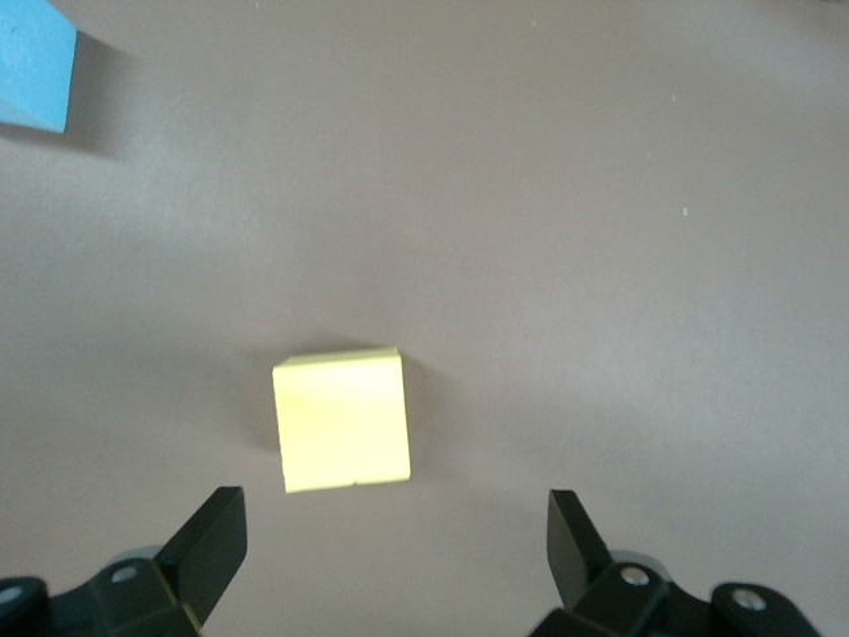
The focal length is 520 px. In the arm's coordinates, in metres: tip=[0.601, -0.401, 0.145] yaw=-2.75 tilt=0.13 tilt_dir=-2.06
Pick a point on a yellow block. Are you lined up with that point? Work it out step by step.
Yellow block: pixel (340, 401)
Spot straight below the gripper: (389, 449)
Error right in the picture ≈ -0.023 m
Error up in the picture ≈ 0.025 m
Picture right, in the arm's axes = (cos(yaw), sin(yaw)) = (cos(-2.75), sin(-2.75)) = (-0.924, -0.382)
Picture up, in the arm's axes = (-sin(yaw), cos(yaw)) = (0.382, -0.924)
Move = error right × picture right + error up × picture up = -0.023 × (-0.924, -0.382) + 0.025 × (0.382, -0.924) = (0.031, -0.014) m
Goal = tip + move = (0.601, -0.401) + (0.031, -0.014) = (0.632, -0.415) m
Length of the move = √(0.031² + (-0.014)²) = 0.034 m
Lined up (within 0.02 m)? 0.034 ≥ 0.02, so no
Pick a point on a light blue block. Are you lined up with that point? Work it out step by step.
Light blue block: pixel (36, 36)
Spot straight below the gripper: (389, 449)
Error right in the picture ≈ -0.172 m
Error up in the picture ≈ 0.210 m
Picture right, in the arm's axes = (cos(yaw), sin(yaw)) = (cos(-2.75), sin(-2.75)) = (-0.924, -0.382)
Picture up, in the arm's axes = (-sin(yaw), cos(yaw)) = (0.382, -0.924)
Move = error right × picture right + error up × picture up = -0.172 × (-0.924, -0.382) + 0.210 × (0.382, -0.924) = (0.239, -0.128) m
Goal = tip + move = (0.601, -0.401) + (0.239, -0.128) = (0.840, -0.529) m
Length of the move = √(0.239² + (-0.128)²) = 0.271 m
Lined up (within 0.02 m)? 0.271 ≥ 0.02, so no
